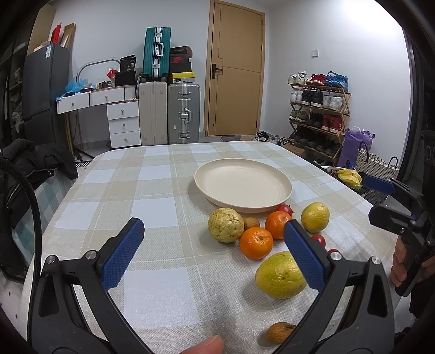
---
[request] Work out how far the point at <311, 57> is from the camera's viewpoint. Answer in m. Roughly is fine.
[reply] Approx. 1.8 meters
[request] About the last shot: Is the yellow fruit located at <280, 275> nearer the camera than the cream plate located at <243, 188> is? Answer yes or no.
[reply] Yes
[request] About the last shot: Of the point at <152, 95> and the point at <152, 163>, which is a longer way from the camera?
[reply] The point at <152, 95>
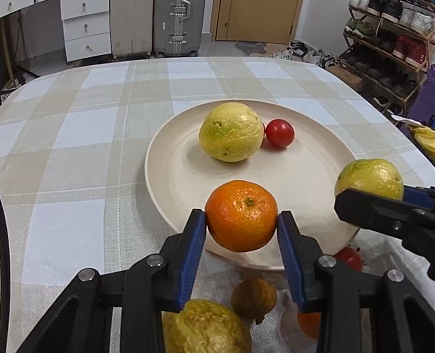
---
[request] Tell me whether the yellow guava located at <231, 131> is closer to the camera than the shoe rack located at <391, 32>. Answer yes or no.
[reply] Yes
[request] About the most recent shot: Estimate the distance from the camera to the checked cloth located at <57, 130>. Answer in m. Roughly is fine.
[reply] Approx. 0.3 meters
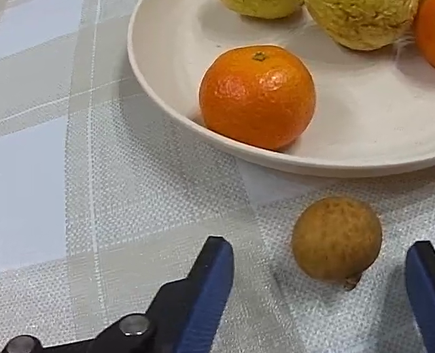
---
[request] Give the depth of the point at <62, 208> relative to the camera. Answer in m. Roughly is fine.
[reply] Approx. 0.2 meters
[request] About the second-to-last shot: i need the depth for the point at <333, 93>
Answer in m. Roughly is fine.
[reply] Approx. 0.4 meters
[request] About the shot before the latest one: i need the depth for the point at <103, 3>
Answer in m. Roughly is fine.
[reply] Approx. 1.2 meters
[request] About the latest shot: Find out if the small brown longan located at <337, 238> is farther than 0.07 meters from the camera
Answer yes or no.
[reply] Yes
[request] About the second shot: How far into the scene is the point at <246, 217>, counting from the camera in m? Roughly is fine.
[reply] Approx. 0.1 meters
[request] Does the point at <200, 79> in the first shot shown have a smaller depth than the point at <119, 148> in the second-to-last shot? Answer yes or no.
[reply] No
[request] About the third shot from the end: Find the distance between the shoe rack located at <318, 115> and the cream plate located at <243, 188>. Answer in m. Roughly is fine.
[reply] Approx. 2.1 meters
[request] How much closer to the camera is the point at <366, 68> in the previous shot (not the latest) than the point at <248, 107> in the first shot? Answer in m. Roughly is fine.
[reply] 1.8 meters
